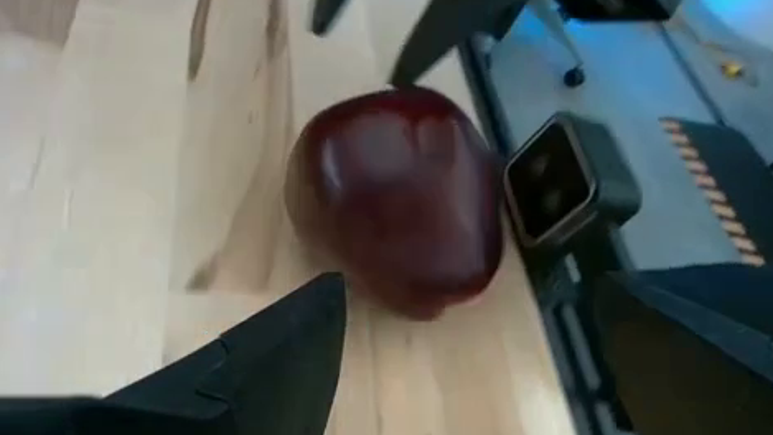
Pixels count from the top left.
10 cm: is the dark red round apple wider than that? Reply YES or NO. NO
How far into the scene is the dark red round apple, counting from the camera (centimeters)? 15.5
